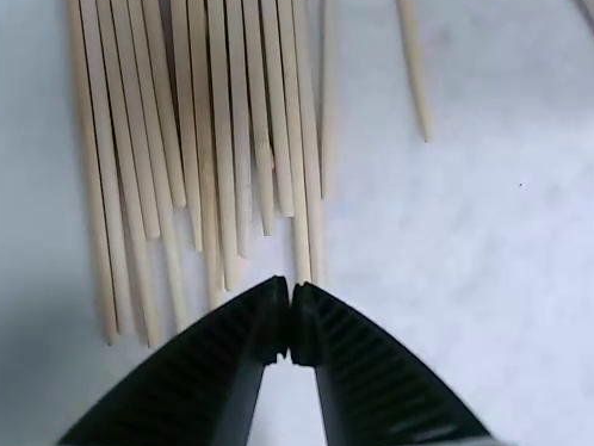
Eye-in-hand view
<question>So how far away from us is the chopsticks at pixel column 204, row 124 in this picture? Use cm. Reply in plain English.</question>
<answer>Seen from the camera, the chopsticks at pixel column 204, row 124 lie at a depth of 19.9 centimeters.</answer>
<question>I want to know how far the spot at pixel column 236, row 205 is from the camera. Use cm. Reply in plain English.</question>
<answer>The camera depth at the spot at pixel column 236, row 205 is 20.0 centimeters.</answer>
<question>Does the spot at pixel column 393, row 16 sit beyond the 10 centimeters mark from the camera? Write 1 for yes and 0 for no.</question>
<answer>1</answer>
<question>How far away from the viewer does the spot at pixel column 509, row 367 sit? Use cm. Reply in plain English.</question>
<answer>The camera sees the spot at pixel column 509, row 367 at a depth of 21.2 centimeters.</answer>
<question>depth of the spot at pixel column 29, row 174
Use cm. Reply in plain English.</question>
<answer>The range from the camera to the spot at pixel column 29, row 174 is 20.0 centimeters.</answer>
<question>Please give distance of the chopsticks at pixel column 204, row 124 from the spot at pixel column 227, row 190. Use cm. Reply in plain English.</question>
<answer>Measured point to point, the chopsticks at pixel column 204, row 124 and the spot at pixel column 227, row 190 are 2.6 centimeters apart.</answer>
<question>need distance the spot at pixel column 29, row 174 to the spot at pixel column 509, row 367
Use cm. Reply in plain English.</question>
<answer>The estimated distance from the spot at pixel column 509, row 367 to the spot at pixel column 29, row 174 is 19.6 centimeters.</answer>
